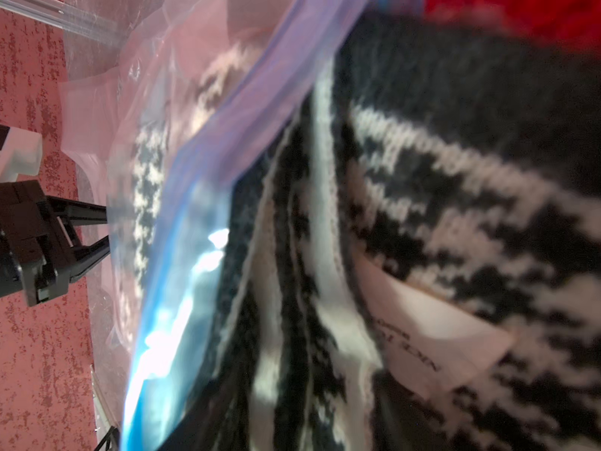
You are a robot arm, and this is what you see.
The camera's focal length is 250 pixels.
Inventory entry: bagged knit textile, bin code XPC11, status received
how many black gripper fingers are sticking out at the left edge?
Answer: Two
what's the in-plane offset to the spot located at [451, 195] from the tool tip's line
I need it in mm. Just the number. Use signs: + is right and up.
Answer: (39, 64)
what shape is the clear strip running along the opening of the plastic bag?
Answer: It's a long, narrow band that curves.
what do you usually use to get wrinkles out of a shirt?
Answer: An iron
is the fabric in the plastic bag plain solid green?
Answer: No, it's a black and white pattern with some red at the top.
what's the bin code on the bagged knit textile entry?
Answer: XPC11
